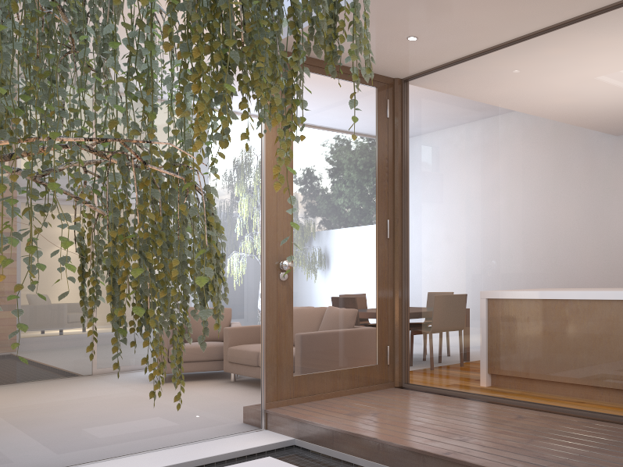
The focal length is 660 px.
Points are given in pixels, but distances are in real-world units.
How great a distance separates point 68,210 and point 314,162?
157 cm

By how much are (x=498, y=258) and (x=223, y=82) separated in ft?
10.1

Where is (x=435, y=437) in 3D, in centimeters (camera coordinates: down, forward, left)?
(110, 345, -66)

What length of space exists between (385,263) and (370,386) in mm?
960

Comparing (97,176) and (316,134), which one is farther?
(316,134)

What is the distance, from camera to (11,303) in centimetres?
401

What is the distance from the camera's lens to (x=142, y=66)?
185cm

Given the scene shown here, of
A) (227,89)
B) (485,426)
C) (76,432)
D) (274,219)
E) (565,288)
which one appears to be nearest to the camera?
(227,89)

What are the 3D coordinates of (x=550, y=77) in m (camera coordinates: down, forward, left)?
(-1.01, 4.02, -1.47)

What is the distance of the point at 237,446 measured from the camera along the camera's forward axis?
4239mm

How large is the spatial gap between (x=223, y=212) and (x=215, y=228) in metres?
2.69

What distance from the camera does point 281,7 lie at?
1620 millimetres

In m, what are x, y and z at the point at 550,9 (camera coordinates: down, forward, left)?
(-1.35, 3.80, -1.37)

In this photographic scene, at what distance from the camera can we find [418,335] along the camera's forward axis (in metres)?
5.06

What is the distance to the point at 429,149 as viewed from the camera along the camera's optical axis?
5036mm

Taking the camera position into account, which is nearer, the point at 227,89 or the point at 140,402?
the point at 227,89

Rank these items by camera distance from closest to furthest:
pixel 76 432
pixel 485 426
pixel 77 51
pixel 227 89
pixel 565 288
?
pixel 227 89 < pixel 77 51 < pixel 485 426 < pixel 565 288 < pixel 76 432

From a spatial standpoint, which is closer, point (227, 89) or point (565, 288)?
point (227, 89)

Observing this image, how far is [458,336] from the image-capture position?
4.67 m

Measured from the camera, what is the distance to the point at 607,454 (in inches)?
111

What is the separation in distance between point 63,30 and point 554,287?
3.24 meters

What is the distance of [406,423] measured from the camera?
12.6 ft

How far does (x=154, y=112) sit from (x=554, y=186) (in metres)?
2.73
